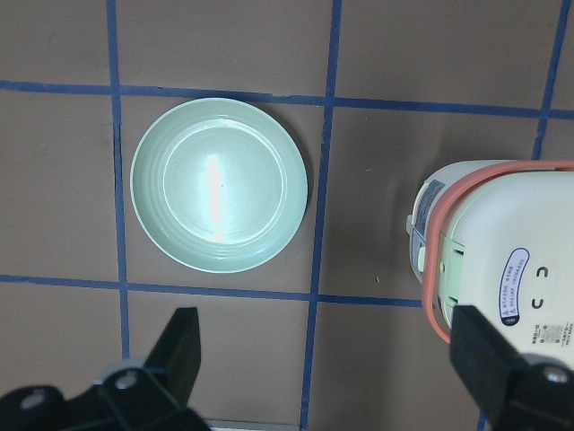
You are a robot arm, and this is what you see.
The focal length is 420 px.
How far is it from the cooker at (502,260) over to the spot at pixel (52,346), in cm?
53.7 cm.
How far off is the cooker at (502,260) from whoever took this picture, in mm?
322 mm.
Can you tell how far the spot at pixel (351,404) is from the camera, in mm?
542 mm.
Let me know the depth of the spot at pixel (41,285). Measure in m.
0.524 m.
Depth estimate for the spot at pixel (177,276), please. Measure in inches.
20.4 in.
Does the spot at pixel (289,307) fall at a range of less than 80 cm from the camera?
Yes.
